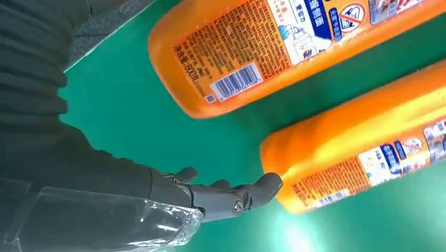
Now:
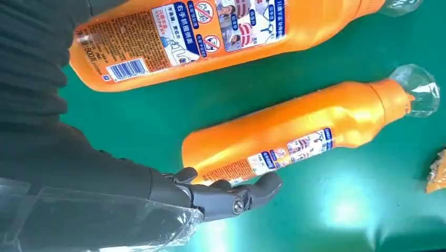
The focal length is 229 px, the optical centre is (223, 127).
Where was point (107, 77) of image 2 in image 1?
[211, 98]
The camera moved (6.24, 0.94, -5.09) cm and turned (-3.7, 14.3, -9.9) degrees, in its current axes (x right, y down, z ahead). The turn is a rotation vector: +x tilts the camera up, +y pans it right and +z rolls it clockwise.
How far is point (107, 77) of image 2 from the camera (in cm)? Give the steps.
Match in image 1: (211, 98)
Lens distortion: small
With the camera's turn undone = (211, 98) rotated by (3.7, -14.3, 9.9) degrees = (158, 74)
Disparity in x = 158 - 107 = 51 px
Pixels from centre = 158 - 223 = -65 px
Depth = (focal length * move right - pixels from centre * move ahead) / disparity = (229 * 6.24 - (-65) * (-5.09)) / 51 = (1428.96 - 330.85) / 51 = 1098.11 / 51 = 21.5 cm
